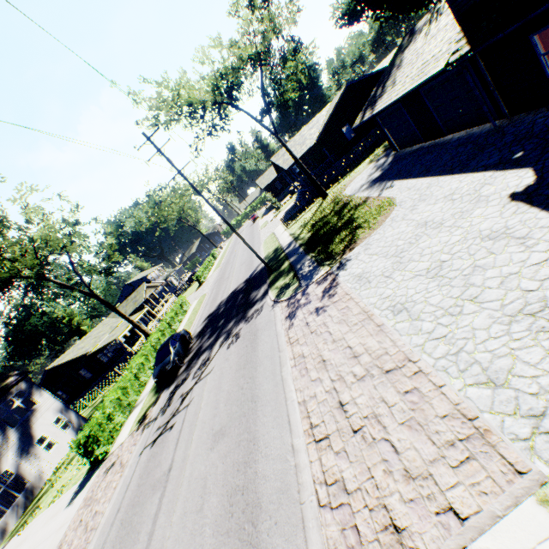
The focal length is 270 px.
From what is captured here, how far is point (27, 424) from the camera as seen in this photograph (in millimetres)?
22031

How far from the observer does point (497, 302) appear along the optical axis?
5.68 metres

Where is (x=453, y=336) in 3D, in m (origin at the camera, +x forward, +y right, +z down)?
(5.80, 3.78, 1.32)

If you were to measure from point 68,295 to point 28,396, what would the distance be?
57361mm

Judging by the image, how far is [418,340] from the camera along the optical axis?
20.9 ft

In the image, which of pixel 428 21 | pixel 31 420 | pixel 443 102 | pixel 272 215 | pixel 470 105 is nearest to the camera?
pixel 470 105

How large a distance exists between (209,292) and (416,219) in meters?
26.6

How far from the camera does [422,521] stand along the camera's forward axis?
388 centimetres

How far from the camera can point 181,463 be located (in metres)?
9.46

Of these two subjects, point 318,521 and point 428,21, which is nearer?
point 318,521

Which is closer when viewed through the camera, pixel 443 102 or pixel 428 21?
pixel 443 102

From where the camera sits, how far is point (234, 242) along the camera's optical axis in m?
63.9

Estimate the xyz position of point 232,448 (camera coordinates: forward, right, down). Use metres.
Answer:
(8.12, -1.23, 5.14)

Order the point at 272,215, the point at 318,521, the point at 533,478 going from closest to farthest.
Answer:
1. the point at 533,478
2. the point at 318,521
3. the point at 272,215

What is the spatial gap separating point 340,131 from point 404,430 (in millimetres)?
33258

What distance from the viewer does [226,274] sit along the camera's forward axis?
34.9 meters

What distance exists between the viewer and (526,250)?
6.13 m

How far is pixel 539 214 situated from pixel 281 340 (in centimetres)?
856

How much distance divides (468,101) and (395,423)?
1498cm

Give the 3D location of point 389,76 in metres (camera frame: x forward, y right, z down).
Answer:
(18.25, 7.61, -13.15)

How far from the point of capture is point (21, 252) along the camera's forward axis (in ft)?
86.0

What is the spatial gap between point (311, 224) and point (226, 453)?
58.7 ft

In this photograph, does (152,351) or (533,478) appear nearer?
(533,478)
